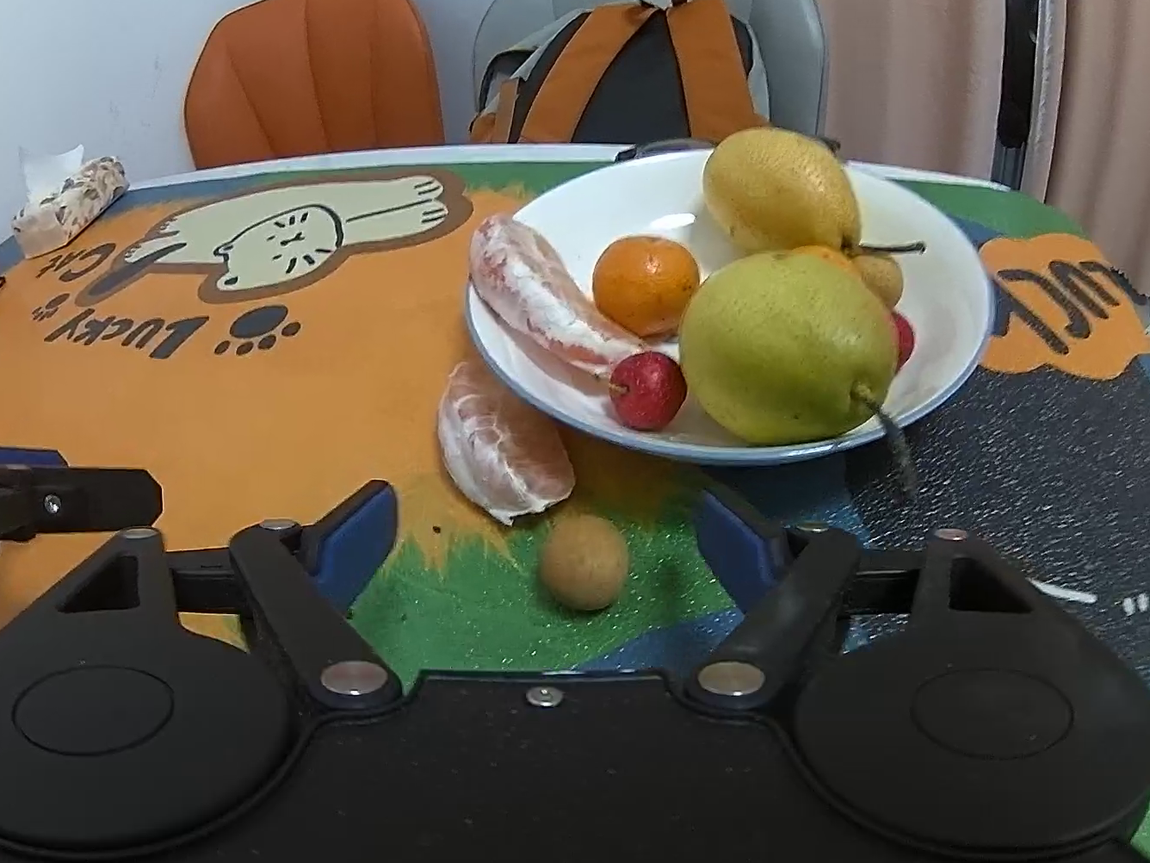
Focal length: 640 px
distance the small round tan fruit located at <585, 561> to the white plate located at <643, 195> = 19.8 centimeters
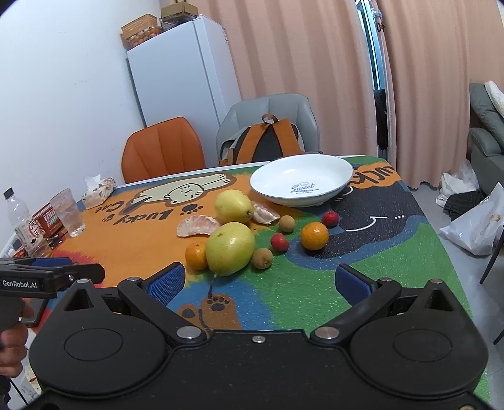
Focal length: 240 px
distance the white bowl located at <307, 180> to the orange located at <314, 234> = 21.7 centimeters
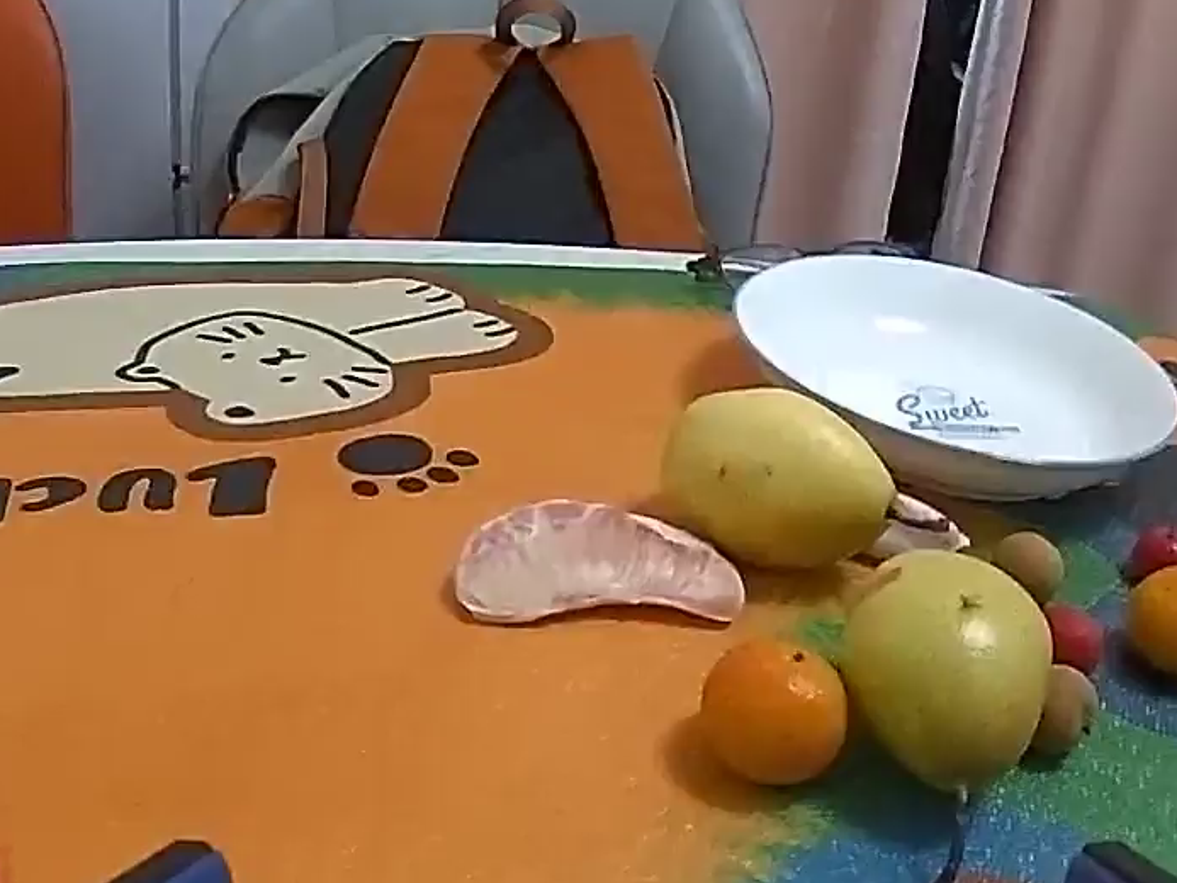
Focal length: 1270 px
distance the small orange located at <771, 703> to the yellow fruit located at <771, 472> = 9.9 centimeters
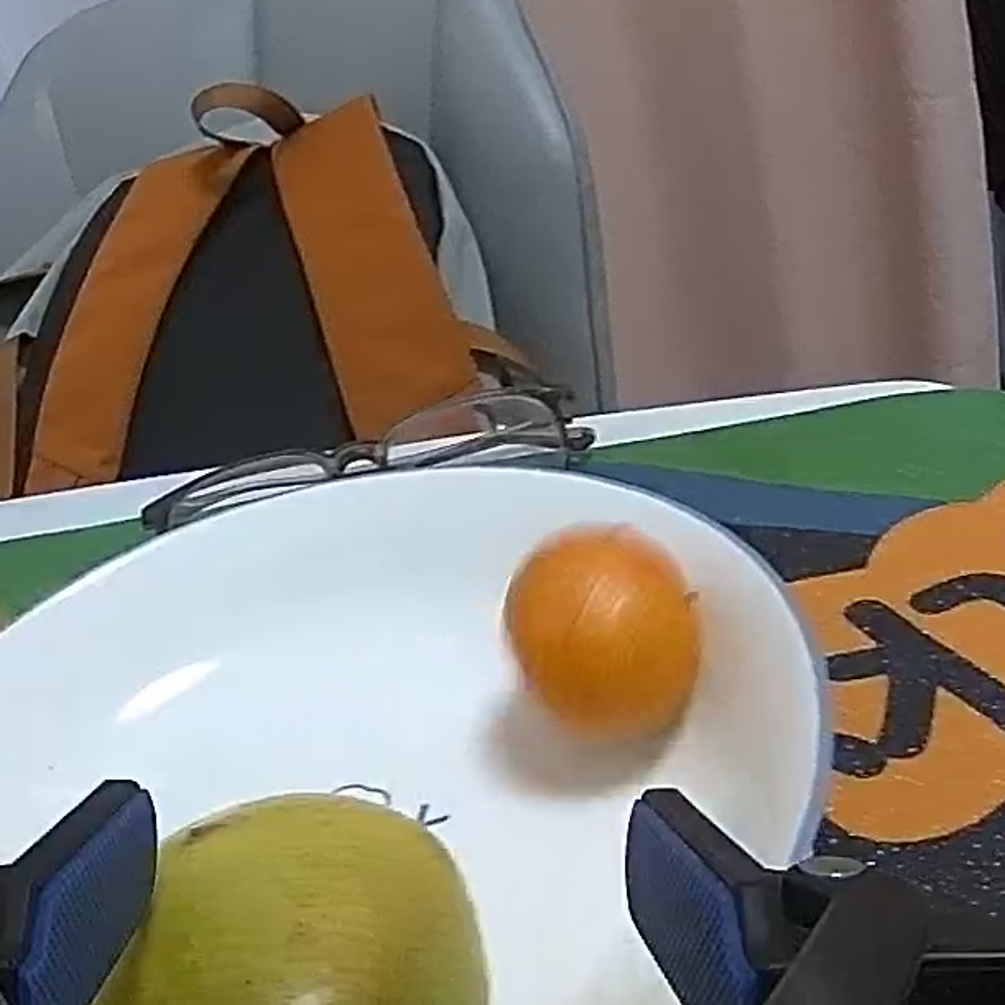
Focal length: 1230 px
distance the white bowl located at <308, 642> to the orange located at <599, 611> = 9.1 centimeters
